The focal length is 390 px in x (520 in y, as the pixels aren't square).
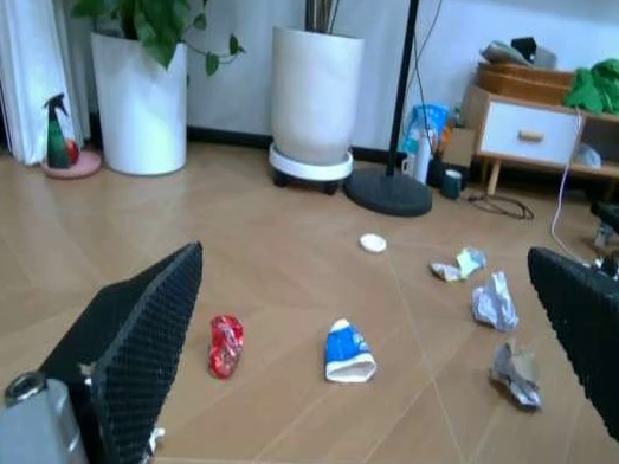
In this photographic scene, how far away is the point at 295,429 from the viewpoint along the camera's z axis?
744 mm

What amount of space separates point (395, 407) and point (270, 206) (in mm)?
906

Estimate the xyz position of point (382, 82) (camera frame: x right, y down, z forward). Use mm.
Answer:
(406, -616, 2092)

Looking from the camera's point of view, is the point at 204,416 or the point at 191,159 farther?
the point at 191,159

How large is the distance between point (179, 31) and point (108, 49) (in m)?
0.306

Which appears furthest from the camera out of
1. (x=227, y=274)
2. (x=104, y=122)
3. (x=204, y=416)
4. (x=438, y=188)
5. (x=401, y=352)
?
(x=438, y=188)

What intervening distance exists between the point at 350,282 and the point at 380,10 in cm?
129.7

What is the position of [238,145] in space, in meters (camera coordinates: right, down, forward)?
(-0.391, -0.362, 2.144)

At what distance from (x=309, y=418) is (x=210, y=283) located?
47.0cm

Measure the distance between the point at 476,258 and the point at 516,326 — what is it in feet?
0.870

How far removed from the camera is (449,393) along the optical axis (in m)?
0.858

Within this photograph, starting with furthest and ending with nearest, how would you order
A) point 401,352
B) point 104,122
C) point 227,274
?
point 104,122, point 227,274, point 401,352

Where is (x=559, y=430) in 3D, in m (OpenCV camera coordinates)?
(0.554, 0.329, 0.802)

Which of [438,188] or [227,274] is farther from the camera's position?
[438,188]

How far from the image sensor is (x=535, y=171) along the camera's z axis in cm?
222.4

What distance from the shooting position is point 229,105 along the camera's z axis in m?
2.099

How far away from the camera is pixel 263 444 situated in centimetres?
71.3

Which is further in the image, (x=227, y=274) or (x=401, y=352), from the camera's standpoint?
(x=227, y=274)

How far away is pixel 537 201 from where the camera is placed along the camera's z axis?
1.997m

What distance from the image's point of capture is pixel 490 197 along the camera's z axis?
194.5 cm

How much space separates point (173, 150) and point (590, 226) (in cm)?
198.9

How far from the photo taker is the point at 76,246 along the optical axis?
117.5cm

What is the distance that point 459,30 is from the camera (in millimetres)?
2031
